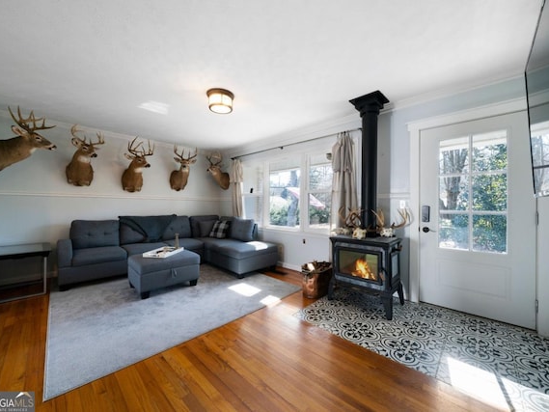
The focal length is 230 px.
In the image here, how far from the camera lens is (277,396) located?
54.1 inches

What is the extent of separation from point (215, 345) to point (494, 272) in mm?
2685

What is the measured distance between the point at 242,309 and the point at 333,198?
1.90 metres

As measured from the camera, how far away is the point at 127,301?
2.72 meters

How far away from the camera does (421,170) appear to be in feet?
8.36

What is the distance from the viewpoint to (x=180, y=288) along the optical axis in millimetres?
3136

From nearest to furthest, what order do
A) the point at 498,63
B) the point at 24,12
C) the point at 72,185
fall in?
the point at 24,12, the point at 498,63, the point at 72,185

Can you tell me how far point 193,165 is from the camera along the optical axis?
5255mm

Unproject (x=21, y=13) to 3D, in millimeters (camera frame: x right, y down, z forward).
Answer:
(-1679, -1278, 1570)

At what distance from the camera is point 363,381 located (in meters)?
1.46

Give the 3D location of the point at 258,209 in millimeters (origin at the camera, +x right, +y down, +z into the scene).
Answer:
(-340, 82, 4826)

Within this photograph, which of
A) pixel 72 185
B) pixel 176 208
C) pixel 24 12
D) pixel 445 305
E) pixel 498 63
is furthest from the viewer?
pixel 176 208

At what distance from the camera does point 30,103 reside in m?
2.98

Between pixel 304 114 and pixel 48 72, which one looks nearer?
pixel 48 72

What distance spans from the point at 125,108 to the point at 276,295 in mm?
3138

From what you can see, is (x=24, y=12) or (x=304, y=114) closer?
(x=24, y=12)

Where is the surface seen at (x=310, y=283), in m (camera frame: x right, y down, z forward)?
(0.44, 0.93, 2.74)

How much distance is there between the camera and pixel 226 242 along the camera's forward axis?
4.14 meters

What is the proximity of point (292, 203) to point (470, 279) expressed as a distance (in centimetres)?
262

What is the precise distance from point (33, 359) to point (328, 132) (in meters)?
3.83

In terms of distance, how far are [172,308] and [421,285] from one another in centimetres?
282

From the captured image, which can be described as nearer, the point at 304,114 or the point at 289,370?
the point at 289,370

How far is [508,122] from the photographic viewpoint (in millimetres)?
2082
